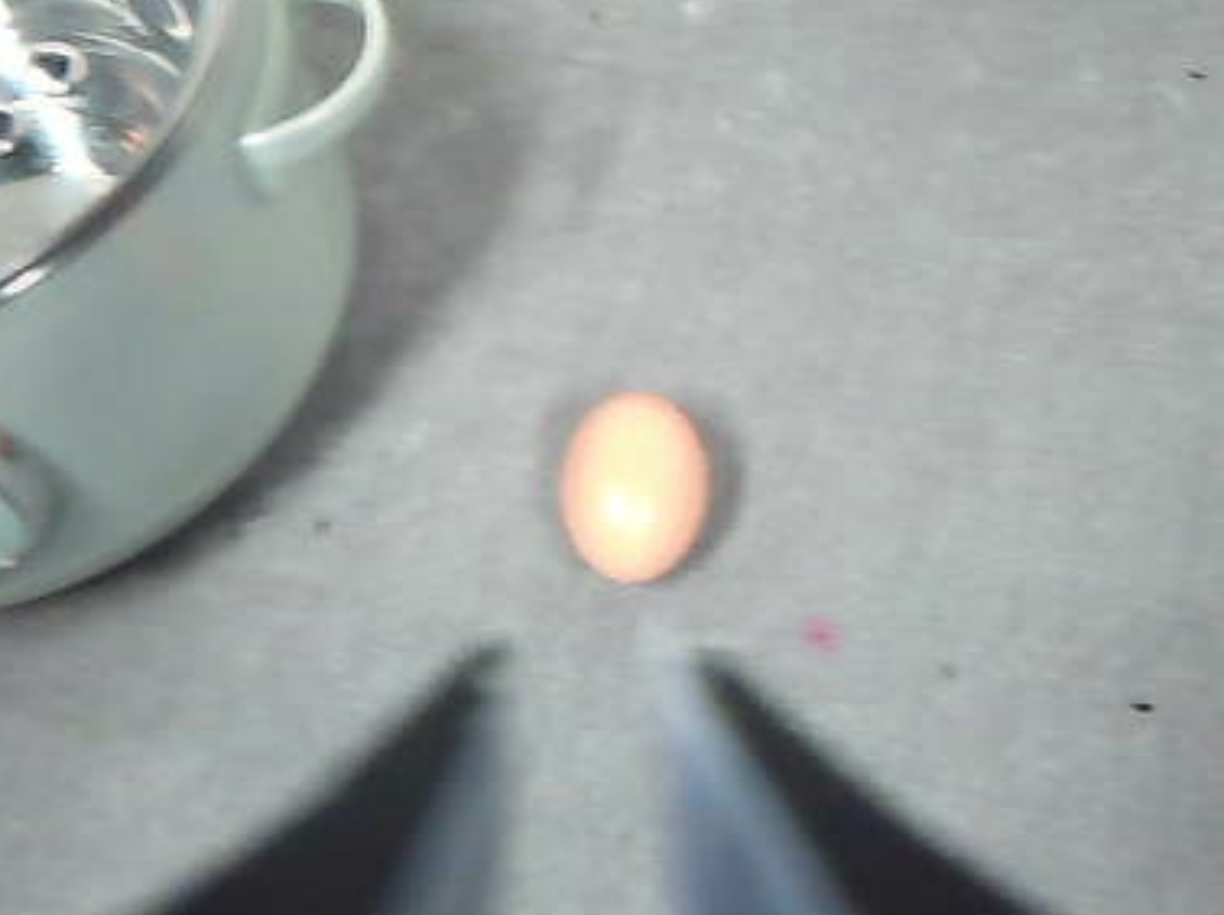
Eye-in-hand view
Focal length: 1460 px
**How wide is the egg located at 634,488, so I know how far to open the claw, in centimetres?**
4.4

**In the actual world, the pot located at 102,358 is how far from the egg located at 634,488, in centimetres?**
14.8

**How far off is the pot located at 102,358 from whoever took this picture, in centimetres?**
37.7

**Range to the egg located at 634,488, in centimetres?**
41.6

